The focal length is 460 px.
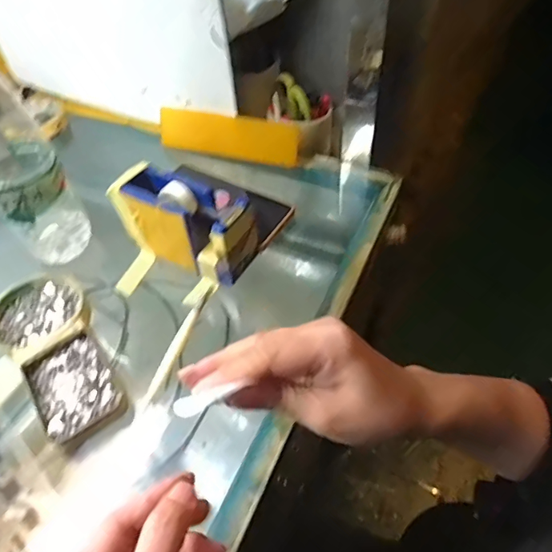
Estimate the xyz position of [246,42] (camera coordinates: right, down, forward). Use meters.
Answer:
(-0.040, -0.322, 0.608)

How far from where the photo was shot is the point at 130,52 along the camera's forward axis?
1.835 ft

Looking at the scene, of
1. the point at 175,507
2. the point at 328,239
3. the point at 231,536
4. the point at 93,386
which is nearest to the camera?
the point at 175,507

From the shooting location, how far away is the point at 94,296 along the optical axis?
621mm

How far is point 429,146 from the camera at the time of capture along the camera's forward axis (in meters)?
0.998

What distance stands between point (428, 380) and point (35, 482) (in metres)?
0.284

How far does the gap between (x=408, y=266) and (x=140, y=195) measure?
89.7 cm

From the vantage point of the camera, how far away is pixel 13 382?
1.280 feet

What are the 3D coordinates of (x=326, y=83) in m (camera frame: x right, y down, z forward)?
(0.068, -0.257, 0.593)

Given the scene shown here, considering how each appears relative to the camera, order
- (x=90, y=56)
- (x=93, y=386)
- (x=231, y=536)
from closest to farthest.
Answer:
(x=231, y=536)
(x=93, y=386)
(x=90, y=56)

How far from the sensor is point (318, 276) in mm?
687

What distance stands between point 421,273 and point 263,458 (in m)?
0.943

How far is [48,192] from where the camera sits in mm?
410

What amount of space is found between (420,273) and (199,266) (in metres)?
0.881

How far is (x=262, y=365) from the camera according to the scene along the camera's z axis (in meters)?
0.248

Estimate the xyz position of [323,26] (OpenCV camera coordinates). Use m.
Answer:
(0.058, -0.305, 0.538)

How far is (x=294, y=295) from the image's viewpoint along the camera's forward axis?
0.845m

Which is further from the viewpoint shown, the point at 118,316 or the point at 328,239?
the point at 328,239

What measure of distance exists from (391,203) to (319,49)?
23.0 centimetres

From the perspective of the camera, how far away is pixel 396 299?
1219 millimetres

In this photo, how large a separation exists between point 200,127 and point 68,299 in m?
0.277

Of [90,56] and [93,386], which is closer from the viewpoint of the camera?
[93,386]

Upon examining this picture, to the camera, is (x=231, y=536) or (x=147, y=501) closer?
(x=147, y=501)
